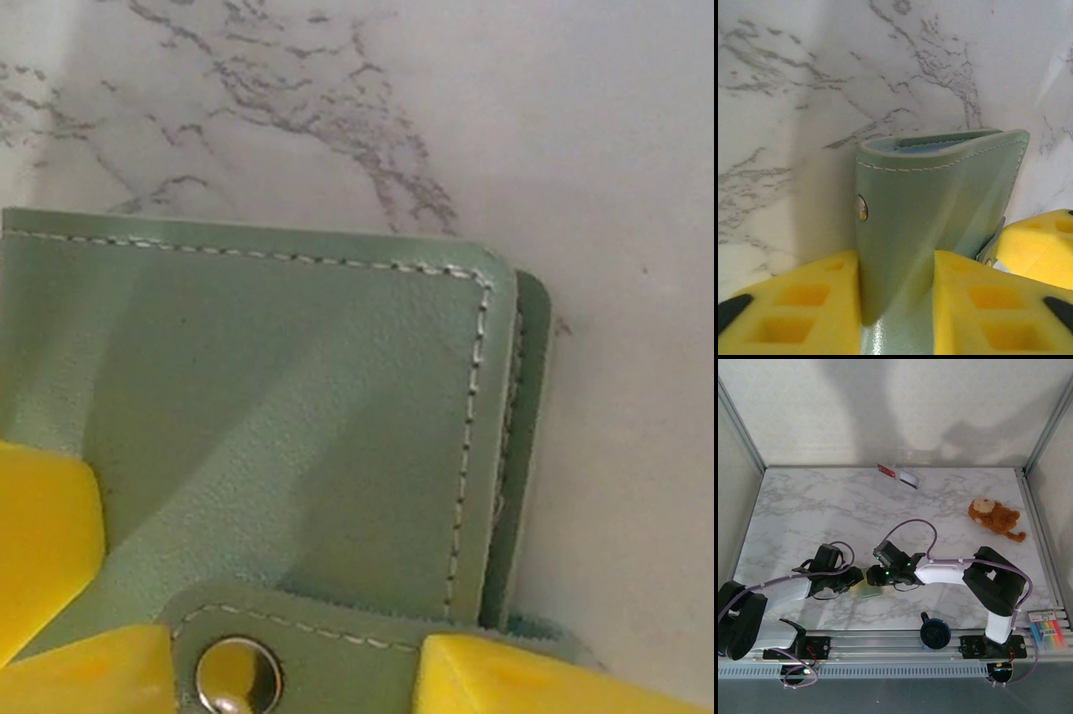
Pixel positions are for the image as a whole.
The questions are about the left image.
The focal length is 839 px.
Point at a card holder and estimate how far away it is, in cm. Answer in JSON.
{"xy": [258, 394], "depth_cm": 9.8}
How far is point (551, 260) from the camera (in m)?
0.097
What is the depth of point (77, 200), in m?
0.133
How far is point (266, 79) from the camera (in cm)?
11.4
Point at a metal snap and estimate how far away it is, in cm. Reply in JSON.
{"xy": [239, 681], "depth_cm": 9.8}
